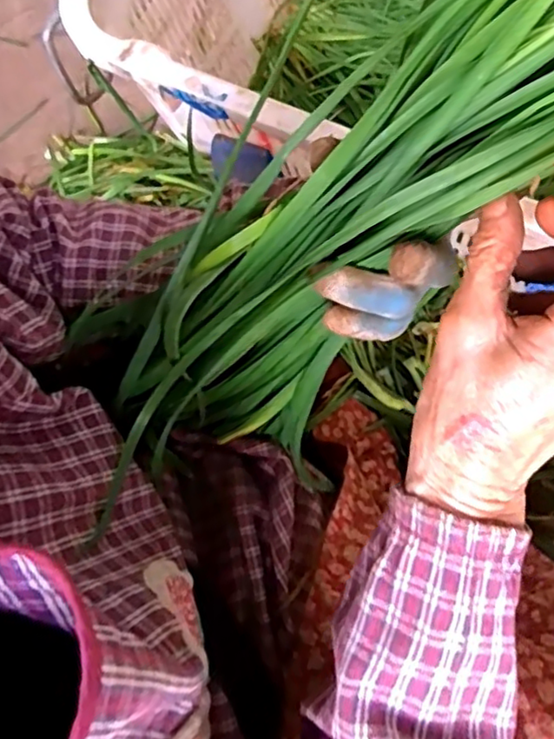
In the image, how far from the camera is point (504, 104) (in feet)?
0.718

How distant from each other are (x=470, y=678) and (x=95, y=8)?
1.782 ft

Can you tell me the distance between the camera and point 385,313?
29.4cm

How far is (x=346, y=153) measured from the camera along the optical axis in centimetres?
25.5

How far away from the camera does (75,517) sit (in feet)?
0.983

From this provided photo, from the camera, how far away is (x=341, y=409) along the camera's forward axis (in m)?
0.556

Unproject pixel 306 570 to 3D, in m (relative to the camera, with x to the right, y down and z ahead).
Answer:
(0.025, 0.113, 0.404)

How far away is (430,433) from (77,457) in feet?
0.552

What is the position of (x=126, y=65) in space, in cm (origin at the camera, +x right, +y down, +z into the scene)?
(-11.7, -24.8, 47.4)

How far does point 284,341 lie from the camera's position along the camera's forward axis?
0.331 metres

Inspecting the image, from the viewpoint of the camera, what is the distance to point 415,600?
236 mm

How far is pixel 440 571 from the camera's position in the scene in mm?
231

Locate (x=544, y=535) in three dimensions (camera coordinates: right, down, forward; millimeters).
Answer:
(263, 152, 589)

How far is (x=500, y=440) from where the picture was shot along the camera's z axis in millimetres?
218

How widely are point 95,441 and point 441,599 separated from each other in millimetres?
180
